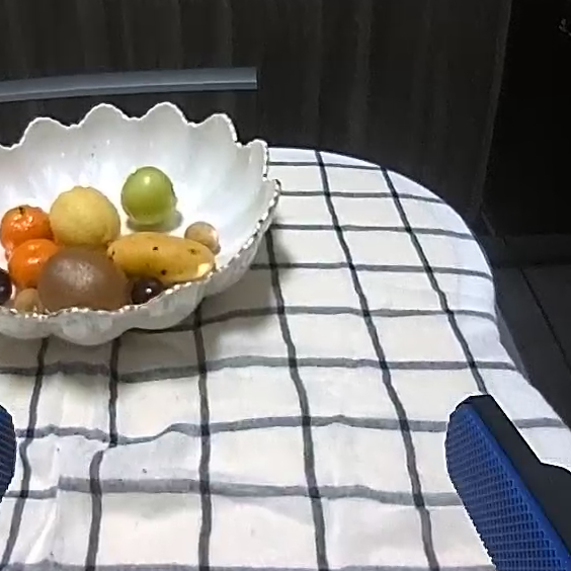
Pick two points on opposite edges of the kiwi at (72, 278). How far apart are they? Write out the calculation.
Real size: about 6.2 cm
Endpoints: (38, 280), (126, 277)
Apparent size = sqrt((126 - 38)^2 + (280 - 277)^2) = 88 px
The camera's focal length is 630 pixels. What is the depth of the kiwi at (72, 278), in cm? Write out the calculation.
Distance from the camera = focal length * real size / apparent size = 630 * 6.2 / 88 = 44.4 cm
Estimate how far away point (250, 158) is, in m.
0.52
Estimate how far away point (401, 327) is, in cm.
43.5
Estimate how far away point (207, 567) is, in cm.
29.3
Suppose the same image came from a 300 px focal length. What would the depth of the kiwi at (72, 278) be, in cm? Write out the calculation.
Distance from the camera = focal length * real size / apparent size = 300 * 6.2 / 88 = 21.1 cm
